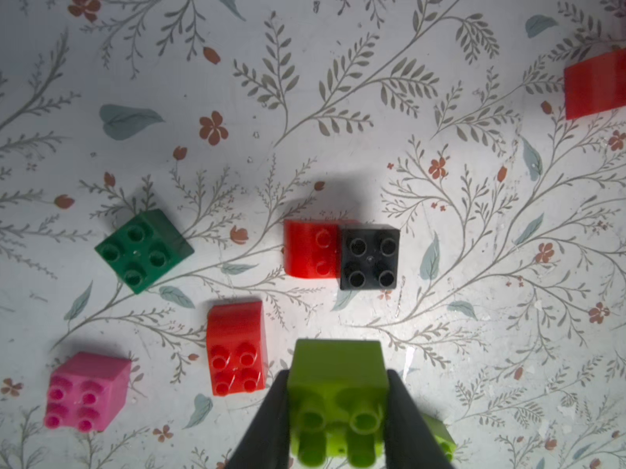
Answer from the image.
- Does the lime green brick at pixel <338, 374> fall at a range of less than 6 inches from the camera? Write 1 for yes and 0 for no.
- 1
- Does the black brick at pixel <369, 258> fall at a range of less than 10 inches from the camera? Write 1 for yes and 0 for no.
- 1
- Does the point at <395, 95> fall at a range of less than 10 inches from the camera? Write 1 for yes and 0 for no.
- 1
- Does the red brick at pixel <312, 249> fall at a range of less than 15 inches from the camera? Write 1 for yes and 0 for no.
- 1
- Does the point at <135, 295> fall at a range of less than 4 inches from the camera? Write 1 for yes and 0 for no.
- 0
